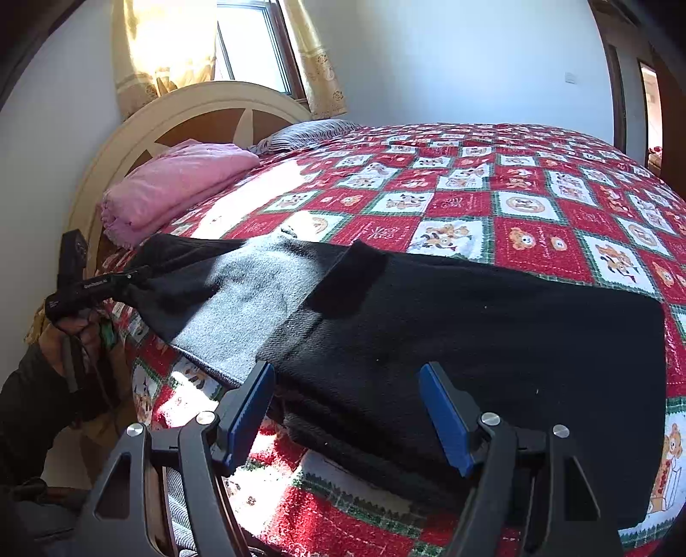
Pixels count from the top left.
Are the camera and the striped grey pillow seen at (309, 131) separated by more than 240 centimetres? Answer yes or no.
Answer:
No
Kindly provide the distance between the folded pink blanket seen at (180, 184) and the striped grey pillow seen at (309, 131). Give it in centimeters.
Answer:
I get 87.0 centimetres.
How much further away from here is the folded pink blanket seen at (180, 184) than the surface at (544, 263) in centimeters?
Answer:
The folded pink blanket seen at (180, 184) is 47.4 centimetres farther back.
